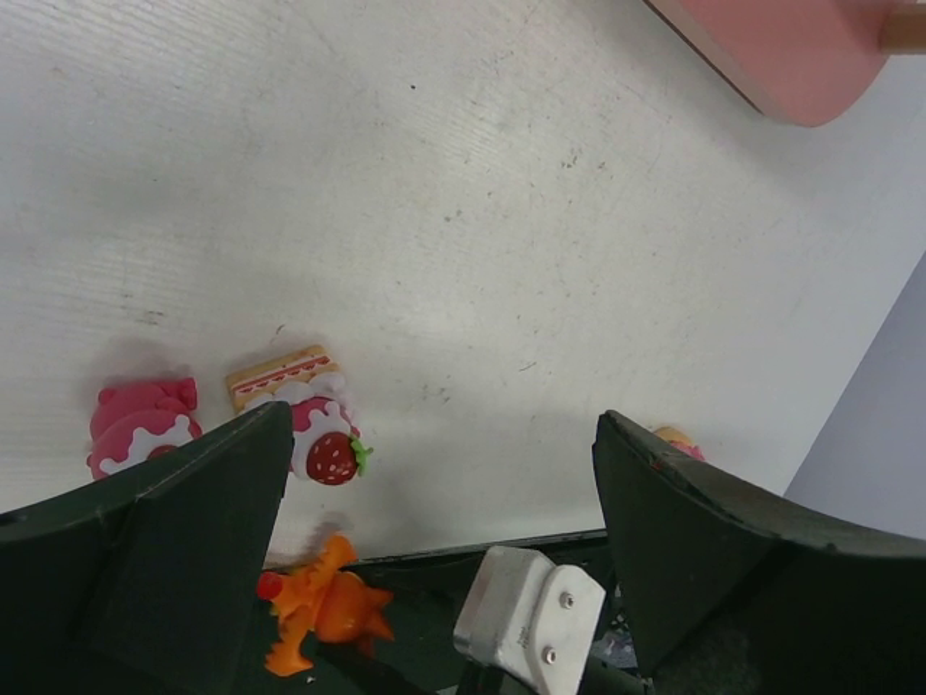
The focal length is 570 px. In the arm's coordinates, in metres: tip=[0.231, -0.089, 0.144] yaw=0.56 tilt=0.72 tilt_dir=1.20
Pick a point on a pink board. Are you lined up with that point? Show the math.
Pink board: at (802, 58)
Spot straight below the gripper: (277, 275)
Error right in the image ≈ 0.324 m
Error up in the image ≈ 0.085 m
Image right, in the arm's axes = (cos(yaw), sin(yaw)) = (cos(0.56), sin(0.56)) = (0.847, 0.531)
Image up, in the arm's axes = (-sin(yaw), cos(yaw)) = (-0.531, 0.847)
Move = error right × image right + error up × image up = 0.324 × (0.847, 0.531) + 0.085 × (-0.531, 0.847) = (0.229, 0.244) m
New position = tip + move = (0.231, -0.089) + (0.229, 0.244) = (0.460, 0.155) m
Length of the move = √(0.229² + 0.244²) = 0.335 m
Lined up (within 0.02 m)? 0.335 ≥ 0.02, so no
